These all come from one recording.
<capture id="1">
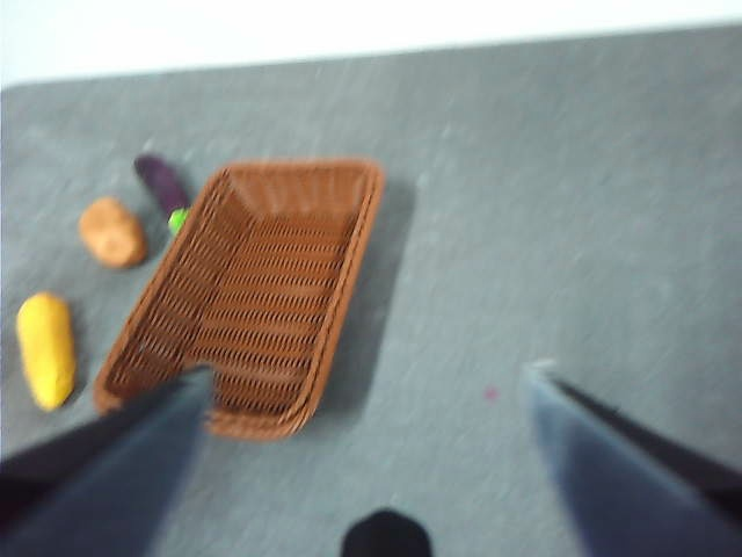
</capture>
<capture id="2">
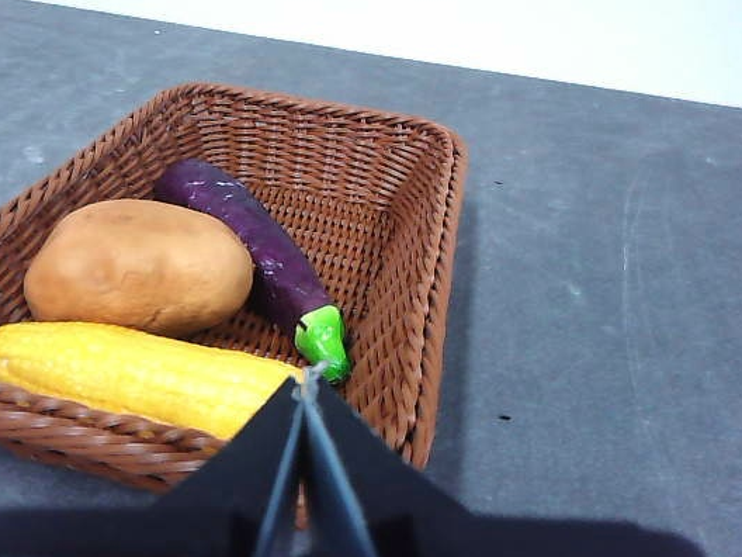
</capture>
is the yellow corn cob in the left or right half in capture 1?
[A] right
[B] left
[B]
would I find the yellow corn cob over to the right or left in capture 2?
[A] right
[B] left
[B]
